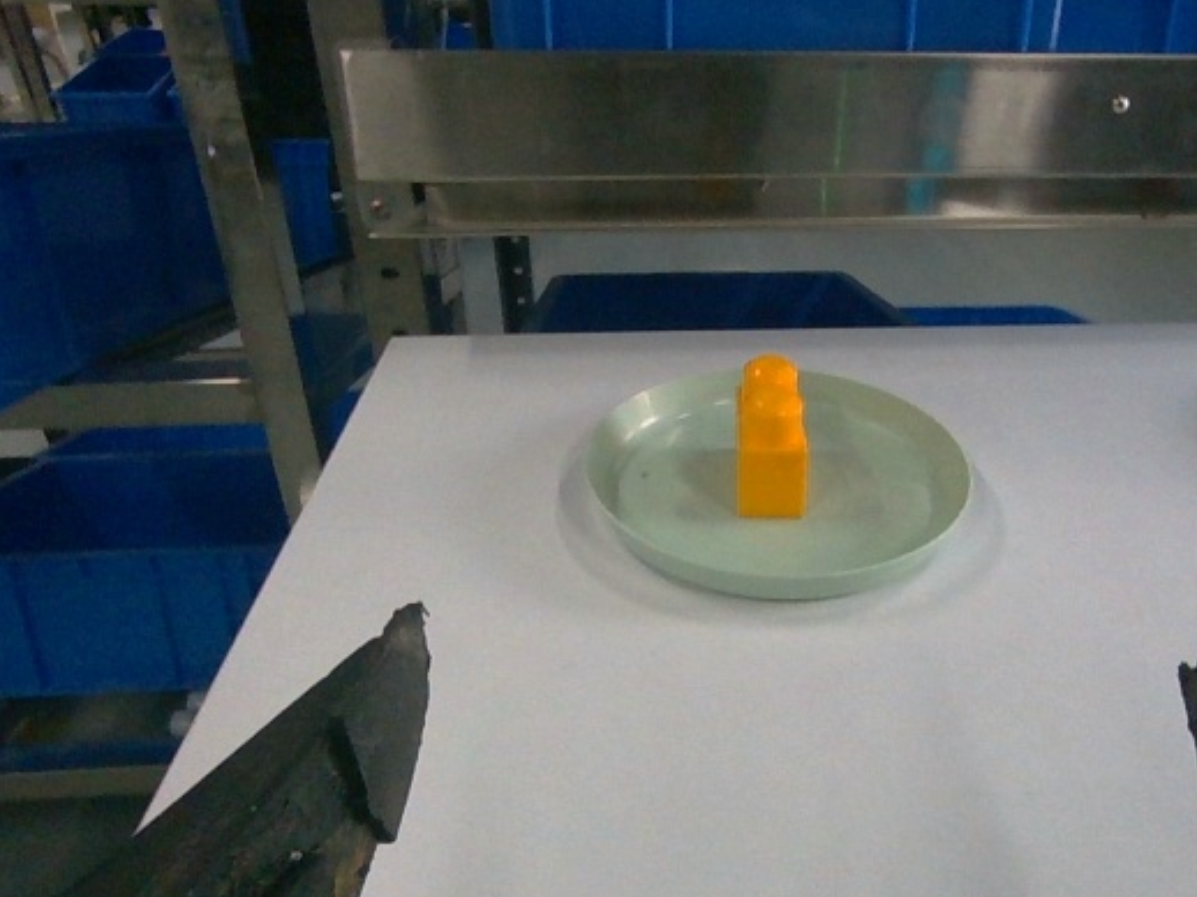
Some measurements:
which farther the metal rack post located at <225, 211> or the yellow block located at <768, 440>: metal rack post
estimated width of the yellow block located at <768, 440> (cm): 3
the yellow block located at <768, 440> real-world length (cm): 7
distance between the metal rack post located at <225, 211> and the yellow block located at <768, 440> (cm): 46
